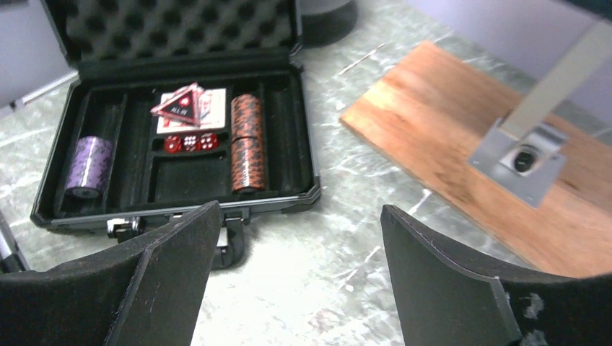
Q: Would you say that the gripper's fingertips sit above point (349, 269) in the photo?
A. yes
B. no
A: A
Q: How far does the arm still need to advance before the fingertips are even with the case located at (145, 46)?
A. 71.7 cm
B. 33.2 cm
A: B
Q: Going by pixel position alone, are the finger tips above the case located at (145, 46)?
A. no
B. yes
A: A
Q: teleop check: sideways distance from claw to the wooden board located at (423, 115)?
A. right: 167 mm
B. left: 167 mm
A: A
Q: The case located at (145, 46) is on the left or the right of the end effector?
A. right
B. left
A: B
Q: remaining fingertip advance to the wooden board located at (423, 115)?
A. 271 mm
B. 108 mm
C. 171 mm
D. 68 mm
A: A
